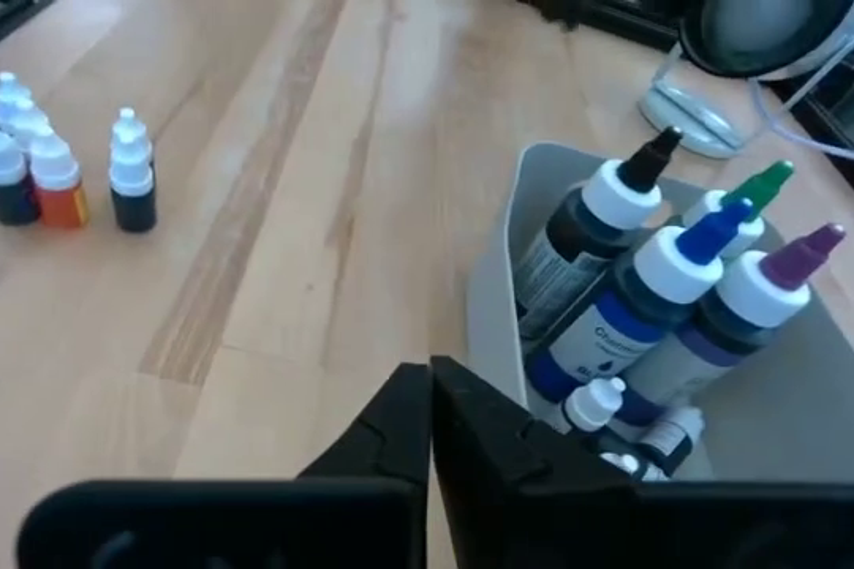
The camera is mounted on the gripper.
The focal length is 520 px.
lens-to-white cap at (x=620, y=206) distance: 7.9 inches.
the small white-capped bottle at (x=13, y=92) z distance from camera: 8.7 inches.
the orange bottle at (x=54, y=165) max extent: 1.9 inches.
